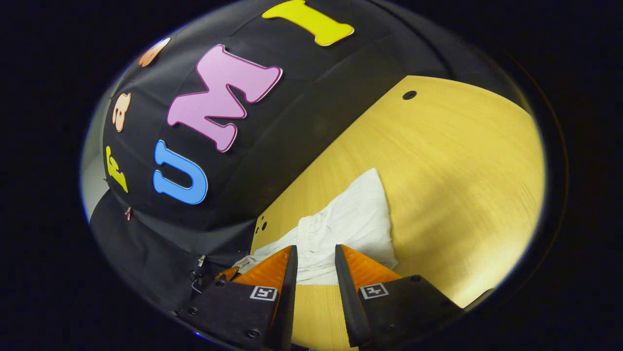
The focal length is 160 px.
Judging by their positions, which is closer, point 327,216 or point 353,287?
point 353,287

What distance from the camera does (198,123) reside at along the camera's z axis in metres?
0.391

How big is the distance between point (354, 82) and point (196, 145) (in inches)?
24.40

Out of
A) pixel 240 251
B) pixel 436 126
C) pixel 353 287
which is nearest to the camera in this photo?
pixel 353 287

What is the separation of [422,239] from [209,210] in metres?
0.824

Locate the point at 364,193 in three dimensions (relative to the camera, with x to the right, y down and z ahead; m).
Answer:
(0.102, 0.032, 0.295)

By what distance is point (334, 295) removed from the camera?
8.05 inches

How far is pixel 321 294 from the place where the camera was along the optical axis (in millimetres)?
226

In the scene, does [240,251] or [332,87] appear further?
[240,251]

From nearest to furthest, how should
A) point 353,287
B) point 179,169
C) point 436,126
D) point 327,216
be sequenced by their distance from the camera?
point 353,287 < point 436,126 < point 327,216 < point 179,169

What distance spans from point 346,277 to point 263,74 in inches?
21.23

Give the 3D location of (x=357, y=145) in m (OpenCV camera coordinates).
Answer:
(0.130, -0.112, 0.435)

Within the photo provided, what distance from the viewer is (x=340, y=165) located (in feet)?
1.479

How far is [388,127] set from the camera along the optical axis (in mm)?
357

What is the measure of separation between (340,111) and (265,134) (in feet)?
0.903

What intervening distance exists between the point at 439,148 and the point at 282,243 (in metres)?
0.457

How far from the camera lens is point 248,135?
476 mm

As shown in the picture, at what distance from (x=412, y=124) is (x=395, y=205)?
22.2cm

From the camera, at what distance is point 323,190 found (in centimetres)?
44.9

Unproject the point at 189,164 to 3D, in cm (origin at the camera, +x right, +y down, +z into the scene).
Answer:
(-48.6, -6.9, 47.5)

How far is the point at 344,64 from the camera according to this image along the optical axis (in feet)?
1.261

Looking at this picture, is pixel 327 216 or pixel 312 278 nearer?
pixel 312 278

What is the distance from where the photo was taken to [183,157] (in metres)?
0.452
